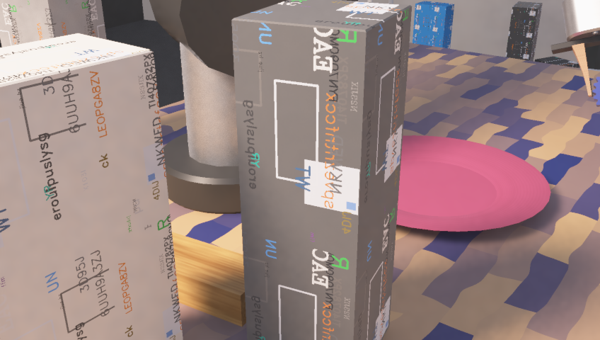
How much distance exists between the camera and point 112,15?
181.51 inches

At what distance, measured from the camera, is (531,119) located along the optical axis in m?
0.768

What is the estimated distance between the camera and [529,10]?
1.616m

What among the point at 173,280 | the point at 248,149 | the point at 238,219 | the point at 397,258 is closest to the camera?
the point at 248,149

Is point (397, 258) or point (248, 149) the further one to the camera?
point (397, 258)

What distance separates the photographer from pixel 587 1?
579 mm

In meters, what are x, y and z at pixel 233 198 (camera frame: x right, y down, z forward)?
(-0.058, 0.025, 0.534)

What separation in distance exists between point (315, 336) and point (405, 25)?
174 millimetres

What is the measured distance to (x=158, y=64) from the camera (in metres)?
3.630

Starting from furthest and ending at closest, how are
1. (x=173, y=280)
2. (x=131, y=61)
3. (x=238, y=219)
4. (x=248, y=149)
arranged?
(x=238, y=219), (x=173, y=280), (x=248, y=149), (x=131, y=61)

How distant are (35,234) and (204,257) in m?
0.183

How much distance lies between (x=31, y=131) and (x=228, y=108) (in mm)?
291

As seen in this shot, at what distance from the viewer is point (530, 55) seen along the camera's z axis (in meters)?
1.657

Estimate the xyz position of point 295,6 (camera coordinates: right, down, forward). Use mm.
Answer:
(-2, -84, 314)

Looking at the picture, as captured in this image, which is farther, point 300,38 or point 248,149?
point 248,149

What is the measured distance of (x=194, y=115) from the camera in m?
0.545

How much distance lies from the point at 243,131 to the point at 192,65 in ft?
0.780

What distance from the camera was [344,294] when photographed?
1.040 ft

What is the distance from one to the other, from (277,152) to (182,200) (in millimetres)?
266

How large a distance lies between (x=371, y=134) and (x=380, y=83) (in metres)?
0.024

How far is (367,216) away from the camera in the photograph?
0.309 metres

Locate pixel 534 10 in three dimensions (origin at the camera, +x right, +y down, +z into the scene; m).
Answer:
(0.619, -0.421, 1.611)

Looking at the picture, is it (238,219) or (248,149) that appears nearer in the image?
(248,149)
